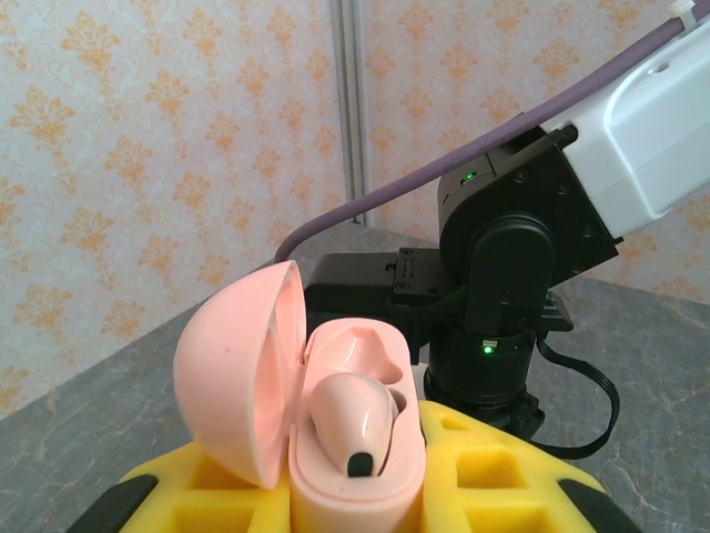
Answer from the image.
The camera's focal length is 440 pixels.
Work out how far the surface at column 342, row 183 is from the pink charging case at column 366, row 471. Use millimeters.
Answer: 825 millimeters.
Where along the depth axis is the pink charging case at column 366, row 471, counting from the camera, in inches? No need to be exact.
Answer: 2 inches.
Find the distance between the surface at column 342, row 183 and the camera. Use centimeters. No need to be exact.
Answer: 86 centimeters.
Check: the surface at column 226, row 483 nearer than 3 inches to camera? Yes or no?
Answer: Yes.
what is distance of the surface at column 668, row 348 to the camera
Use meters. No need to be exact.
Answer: 0.49 meters.
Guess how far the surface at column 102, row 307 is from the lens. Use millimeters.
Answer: 528 millimeters.
